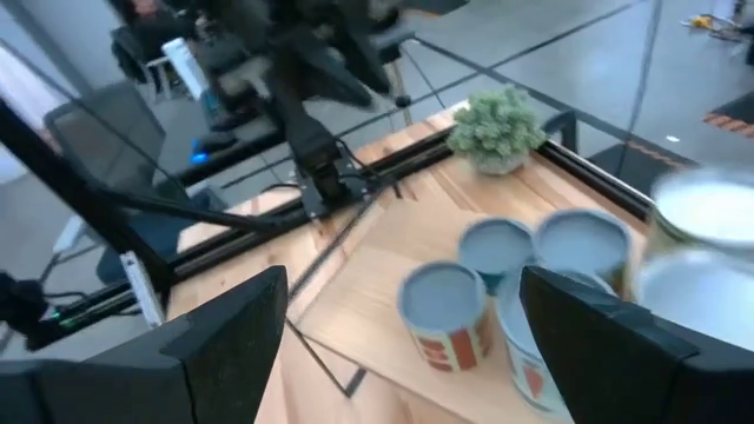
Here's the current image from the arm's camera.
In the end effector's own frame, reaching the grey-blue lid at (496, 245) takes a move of 9.5 cm to the right, 8.8 cm down and 20.7 cm forward.
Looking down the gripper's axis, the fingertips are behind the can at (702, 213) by 10.6 cm.
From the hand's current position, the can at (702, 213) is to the right.
